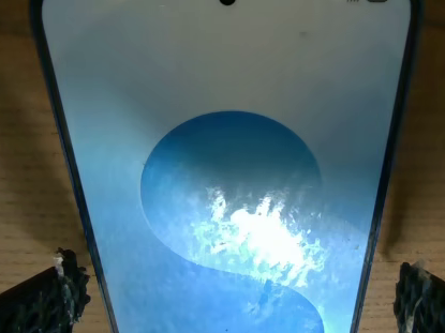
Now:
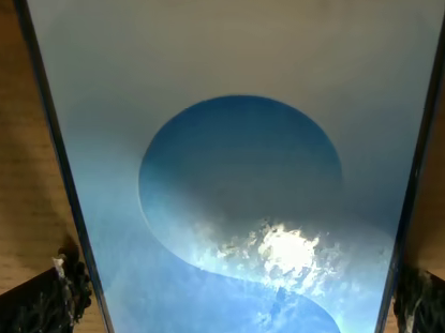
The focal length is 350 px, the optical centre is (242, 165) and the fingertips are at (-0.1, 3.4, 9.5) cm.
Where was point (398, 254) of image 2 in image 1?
[371, 249]
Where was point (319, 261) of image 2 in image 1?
[301, 256]
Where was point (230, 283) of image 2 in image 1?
[222, 276]
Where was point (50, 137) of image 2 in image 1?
[61, 146]
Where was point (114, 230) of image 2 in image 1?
[118, 229]
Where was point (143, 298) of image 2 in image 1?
[143, 290]
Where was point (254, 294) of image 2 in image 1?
[244, 286]
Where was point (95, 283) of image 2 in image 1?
[100, 277]
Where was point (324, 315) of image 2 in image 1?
[307, 304]
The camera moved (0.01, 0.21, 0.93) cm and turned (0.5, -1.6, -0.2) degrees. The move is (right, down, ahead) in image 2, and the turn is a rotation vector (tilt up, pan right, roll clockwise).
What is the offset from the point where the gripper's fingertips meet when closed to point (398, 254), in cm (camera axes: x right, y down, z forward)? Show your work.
Same point in image 1: (371, 249)
Lens distortion: small
Corrected for the turn = (371, 249) rotated by (-0.5, 1.6, 0.2) degrees = (382, 254)
Shift in x = 382 − 398 = -16 px
Pixels from centre = 382 − 242 = 140 px
Depth = (focal length × move right − pixels from centre × move ahead) / shift = (350 × 0.01 − 140 × 0.93) / (-16) = (3.5 − 130.2) / (-16) = -126.7 / (-16) = 7.9 cm
Right of the camera = (x − centre x) × depth / focal length = (398 − 242) × 7.9 / 350 = 3.5 cm
Down from the camera = (y − centre y) × depth / focal length = (254 − 165) × 7.9 / 350 = 2.0 cm
Offset = (right, down, depth) − fingertips = (3.5, 2.0, 7.9) − (-0.1, 3.4, 9.5) = (3.6, -1.4, -1.6) cm
Between the fingers? no
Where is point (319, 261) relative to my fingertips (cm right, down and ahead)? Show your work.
Same point in image 1: (301, 256)
Lens distortion: small
Corrected for the turn = (301, 256) rotated by (-0.5, 1.6, 0.2) degrees = (311, 260)
Shift in x = 311 − 319 = -8 px, too small to triangulate
Estimated depth ≈ 8.1 cm
Right of the camera = (x − centre x) × depth / focal length = (319 − 242) × 8.1 / 350 = 1.8 cm
Down from the camera = (y − centre y) × depth / focal length = (261 − 165) × 8.1 / 350 = 2.2 cm
Offset = (right, down, depth) − fingertips = (1.8, 2.2, 8.1) − (-0.1, 3.4, 9.5) = (1.9, -1.2, -1.4) cm
Between the fingers? maybe
